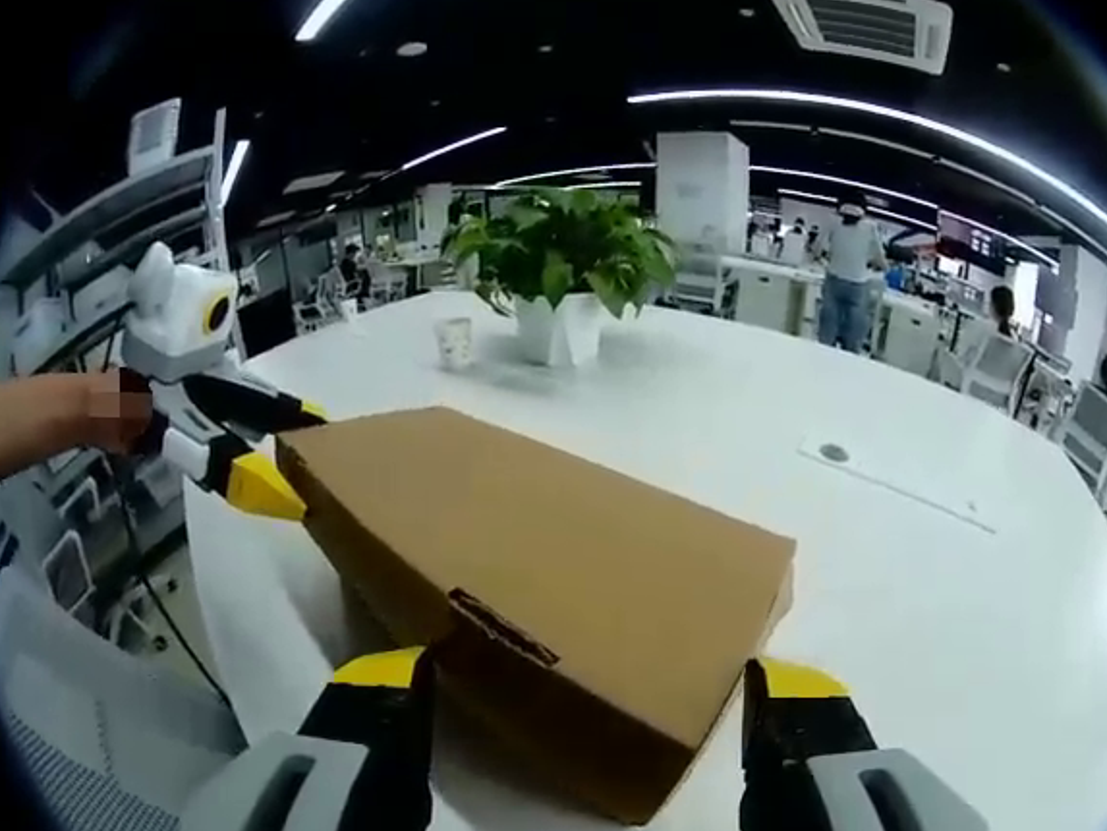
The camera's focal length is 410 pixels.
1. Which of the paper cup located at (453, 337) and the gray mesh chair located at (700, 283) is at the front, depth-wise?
the paper cup
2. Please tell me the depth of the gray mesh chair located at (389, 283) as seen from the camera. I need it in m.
4.565 meters
